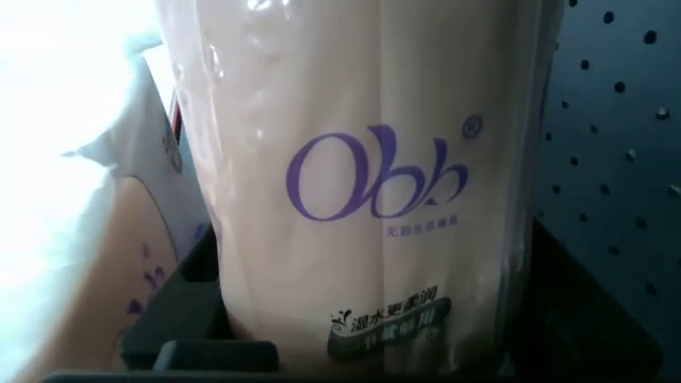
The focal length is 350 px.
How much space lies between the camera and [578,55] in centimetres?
23.7
